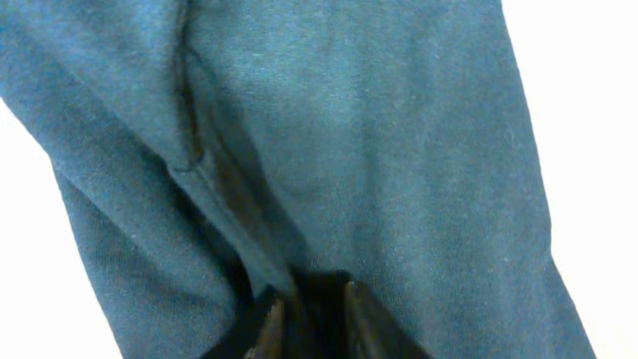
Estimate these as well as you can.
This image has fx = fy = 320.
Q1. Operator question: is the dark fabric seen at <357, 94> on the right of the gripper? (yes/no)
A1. yes

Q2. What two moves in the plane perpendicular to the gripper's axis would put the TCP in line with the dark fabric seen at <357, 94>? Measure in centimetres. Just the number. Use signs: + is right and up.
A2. [1.4, 5.2]

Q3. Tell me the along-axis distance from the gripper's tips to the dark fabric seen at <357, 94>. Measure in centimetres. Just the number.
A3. 3.9

